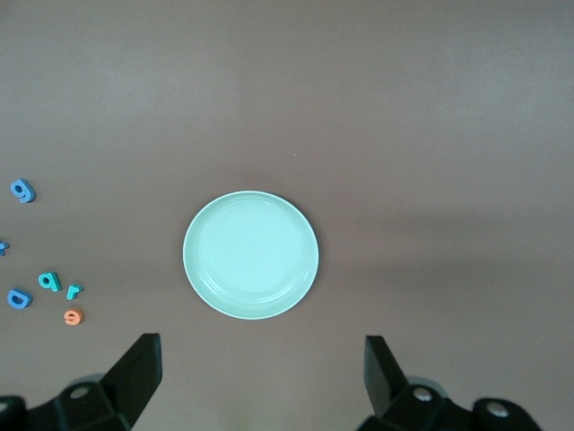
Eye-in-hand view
Prompt: Compared to the spot at [474, 42], how much farther from the lens is the spot at [246, 364]?
Response: 118 mm

Prompt: Could you estimate how far the spot at [398, 209] is from the camera?
Response: 512 mm

Prompt: Depth estimate for the spot at [305, 55], please.
Response: 468 mm

Prompt: What is the depth value of the green plate at [251, 255]?
Response: 530 mm

Prompt: Does the spot at [364, 92] sit beyond the 700 mm mark from the camera?
Response: no

Prompt: How much distance separates the camera from the spot at [381, 55]?
Response: 466 mm

Prompt: what's the real distance the green plate at [251, 255] to the spot at [427, 246]
Response: 267 mm

Prompt: Along the viewing direction, how far away is the spot at [427, 246]?
Response: 524 mm

